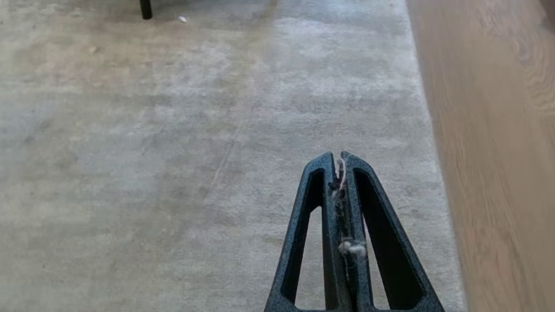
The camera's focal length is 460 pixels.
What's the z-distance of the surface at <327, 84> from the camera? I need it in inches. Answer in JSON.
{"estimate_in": 44.5}
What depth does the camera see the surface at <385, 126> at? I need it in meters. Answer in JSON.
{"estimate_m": 1.033}
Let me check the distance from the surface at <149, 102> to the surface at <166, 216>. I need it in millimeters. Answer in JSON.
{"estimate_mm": 333}
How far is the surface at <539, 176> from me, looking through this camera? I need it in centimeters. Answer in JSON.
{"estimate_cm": 94.2}
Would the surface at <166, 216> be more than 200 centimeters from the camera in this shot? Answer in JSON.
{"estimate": false}
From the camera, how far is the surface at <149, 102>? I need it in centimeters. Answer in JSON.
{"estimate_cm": 109.0}
